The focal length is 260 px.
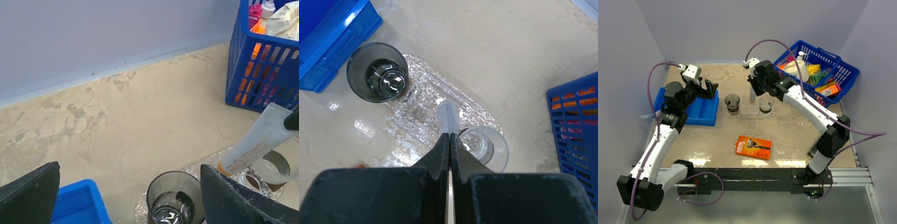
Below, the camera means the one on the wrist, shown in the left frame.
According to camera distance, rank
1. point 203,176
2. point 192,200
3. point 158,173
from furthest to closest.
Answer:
point 158,173 → point 192,200 → point 203,176

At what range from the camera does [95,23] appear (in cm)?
57.0

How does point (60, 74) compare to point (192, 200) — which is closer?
point (192, 200)

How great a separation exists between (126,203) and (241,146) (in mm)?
216

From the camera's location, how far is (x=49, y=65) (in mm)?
583

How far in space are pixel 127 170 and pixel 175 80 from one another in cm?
27.0

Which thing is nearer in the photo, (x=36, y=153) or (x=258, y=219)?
(x=258, y=219)

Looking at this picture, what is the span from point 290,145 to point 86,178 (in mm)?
350

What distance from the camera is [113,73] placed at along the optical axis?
2.119 ft

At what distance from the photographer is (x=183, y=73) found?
66.2 centimetres

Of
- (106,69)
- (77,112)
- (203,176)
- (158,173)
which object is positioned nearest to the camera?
(203,176)

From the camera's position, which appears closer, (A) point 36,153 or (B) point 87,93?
(A) point 36,153

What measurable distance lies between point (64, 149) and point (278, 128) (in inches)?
14.65

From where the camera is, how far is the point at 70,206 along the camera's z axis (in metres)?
0.391

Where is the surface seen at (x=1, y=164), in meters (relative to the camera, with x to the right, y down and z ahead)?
(-0.271, 0.096, 0.464)

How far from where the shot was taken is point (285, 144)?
42.7 centimetres

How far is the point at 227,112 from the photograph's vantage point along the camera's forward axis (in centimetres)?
59.0

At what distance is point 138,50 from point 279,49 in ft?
1.120

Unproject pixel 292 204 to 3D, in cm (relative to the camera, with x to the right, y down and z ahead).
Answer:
(25.7, 16.6, 46.1)

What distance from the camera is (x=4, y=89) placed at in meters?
0.567

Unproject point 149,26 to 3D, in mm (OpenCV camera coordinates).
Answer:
(0, -206, 641)

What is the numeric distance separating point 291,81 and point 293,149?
0.149 meters

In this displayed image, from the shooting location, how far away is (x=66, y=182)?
45.2 cm
